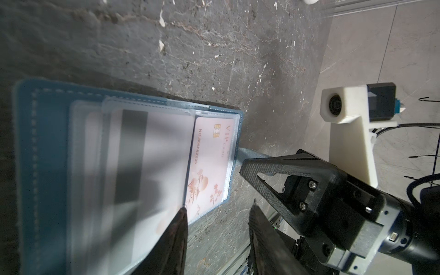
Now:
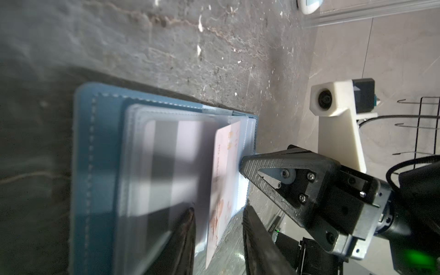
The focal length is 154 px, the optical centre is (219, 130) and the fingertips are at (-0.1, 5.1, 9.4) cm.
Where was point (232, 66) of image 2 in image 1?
[207, 61]
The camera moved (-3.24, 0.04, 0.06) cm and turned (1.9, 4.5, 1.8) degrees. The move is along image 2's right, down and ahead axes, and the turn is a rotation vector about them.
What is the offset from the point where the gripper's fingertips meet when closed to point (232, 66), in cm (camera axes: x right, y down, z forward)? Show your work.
Match in image 1: (207, 61)
Lens distortion: small
With the camera's turn undone = (207, 61) rotated by (-1.9, -4.5, -1.8) degrees = (193, 67)
Disparity in x = 193 - 232 = -39 px
Pixels from centre = 193 - 219 = -26 px
Depth = (focal length * move right - pixels from centre * move ahead) / disparity = (154 * (-3.24) - (-26) * 0.06) / (-39) = (-498.96 - (-1.56)) / (-39) = -497.4 / (-39) = 12.8 cm
Right of the camera: about 1.1 cm
Down from the camera: about -4.9 cm
Offset = (right, down, depth) - fingertips = (1.1, -4.9, 12.8) - (-0.1, 5.1, 9.4) = (1.2, -10.0, 3.4) cm
If I closed now, would that point be between the fingertips? no
